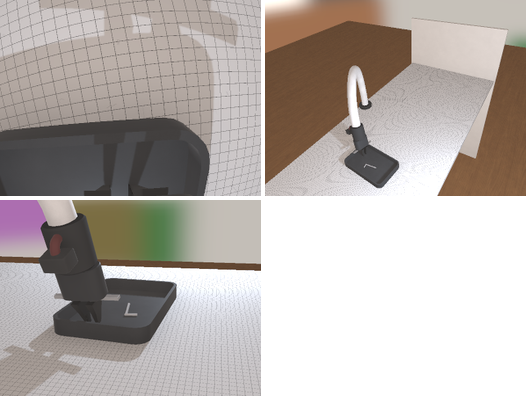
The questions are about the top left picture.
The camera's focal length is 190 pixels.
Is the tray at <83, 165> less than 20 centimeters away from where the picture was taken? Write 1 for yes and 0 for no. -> 1
